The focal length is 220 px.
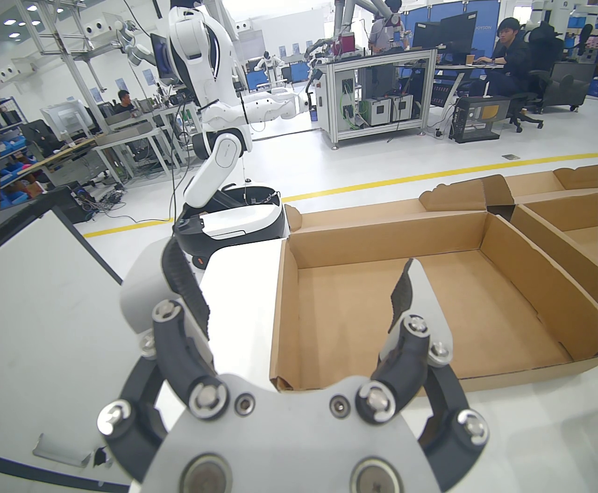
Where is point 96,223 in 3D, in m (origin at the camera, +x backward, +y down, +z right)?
(-2.403, -0.289, -2.194)

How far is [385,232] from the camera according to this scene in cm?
34.8

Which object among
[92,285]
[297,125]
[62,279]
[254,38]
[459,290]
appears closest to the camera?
[459,290]

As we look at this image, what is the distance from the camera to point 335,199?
1945 mm

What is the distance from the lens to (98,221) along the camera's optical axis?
95.52 inches

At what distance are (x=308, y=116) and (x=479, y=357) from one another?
477.5cm

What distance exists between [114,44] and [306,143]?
2818 millimetres

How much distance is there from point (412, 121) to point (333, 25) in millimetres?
1556

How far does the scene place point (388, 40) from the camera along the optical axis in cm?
251.1

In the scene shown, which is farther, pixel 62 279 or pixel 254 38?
pixel 254 38

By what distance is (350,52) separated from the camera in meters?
2.399

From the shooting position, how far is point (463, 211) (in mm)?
336

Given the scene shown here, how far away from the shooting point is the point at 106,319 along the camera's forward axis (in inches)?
17.97

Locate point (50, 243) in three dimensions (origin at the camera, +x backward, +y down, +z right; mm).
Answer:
(-361, -10, -420)

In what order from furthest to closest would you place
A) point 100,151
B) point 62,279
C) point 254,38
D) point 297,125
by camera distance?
point 254,38
point 297,125
point 100,151
point 62,279

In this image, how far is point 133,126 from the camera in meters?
2.986

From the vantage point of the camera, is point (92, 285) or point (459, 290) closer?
point (459, 290)

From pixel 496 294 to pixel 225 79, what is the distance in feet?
4.016

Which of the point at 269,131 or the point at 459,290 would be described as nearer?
the point at 459,290

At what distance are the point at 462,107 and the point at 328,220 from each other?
2823 millimetres

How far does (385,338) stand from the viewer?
0.269 meters

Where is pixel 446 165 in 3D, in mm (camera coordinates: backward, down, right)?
(-2060, -796, 1472)

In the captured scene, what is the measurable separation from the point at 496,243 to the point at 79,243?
0.723 m
